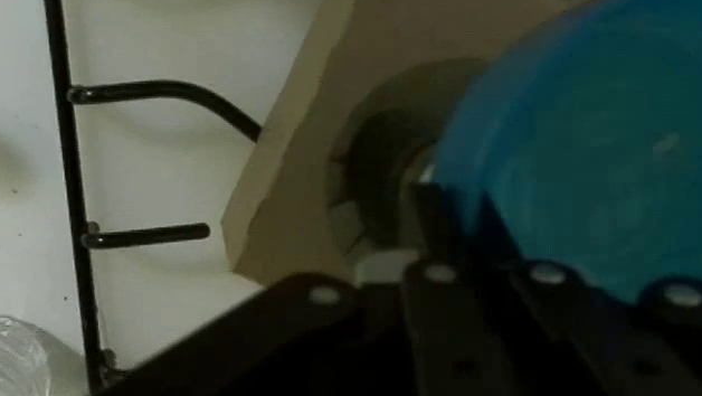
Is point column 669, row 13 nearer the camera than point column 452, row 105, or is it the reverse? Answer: point column 669, row 13
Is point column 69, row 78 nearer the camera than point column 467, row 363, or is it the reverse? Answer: point column 467, row 363
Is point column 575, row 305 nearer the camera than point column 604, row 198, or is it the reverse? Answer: point column 575, row 305
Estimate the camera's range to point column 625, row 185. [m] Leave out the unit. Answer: 0.215
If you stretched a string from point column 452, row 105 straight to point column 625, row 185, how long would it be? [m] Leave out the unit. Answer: 0.064
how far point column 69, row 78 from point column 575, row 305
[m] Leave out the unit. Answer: 0.275
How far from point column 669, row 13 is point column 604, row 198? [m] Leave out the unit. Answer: 0.048
